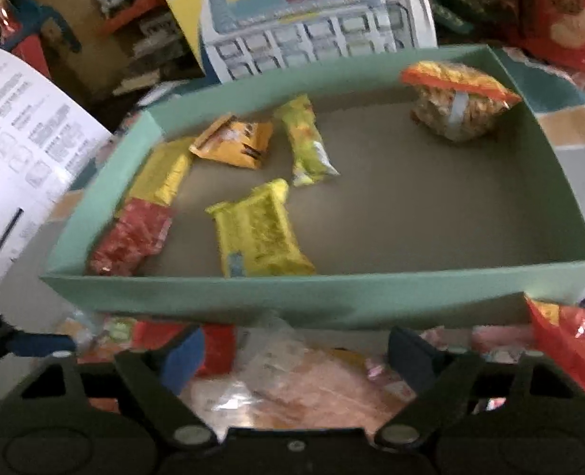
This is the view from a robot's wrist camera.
Q: Find a red bag and give the pixel.
A: x=580, y=356
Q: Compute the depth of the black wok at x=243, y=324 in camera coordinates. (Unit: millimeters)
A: not found
Q: Work out how far the point at x=578, y=237 is from the camera's viewpoint. (Unit: millimeters)
A: 134 mm
Q: how far between the point at x=173, y=102 and the point at x=519, y=446
(Unit: millimeters)
A: 420 mm
